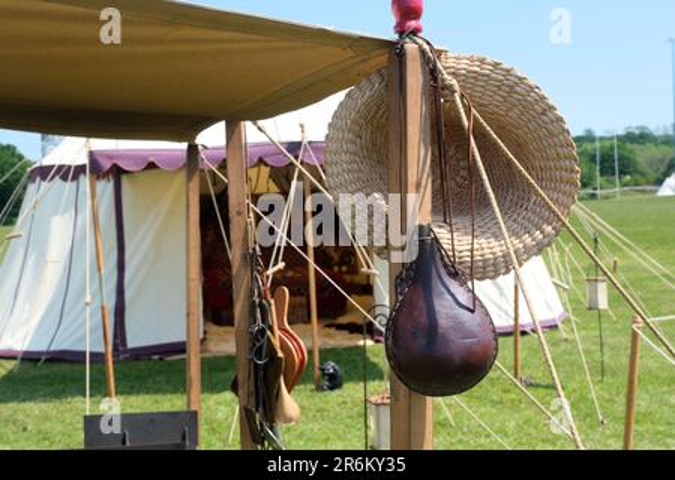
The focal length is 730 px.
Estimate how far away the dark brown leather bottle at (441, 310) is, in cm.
120.0
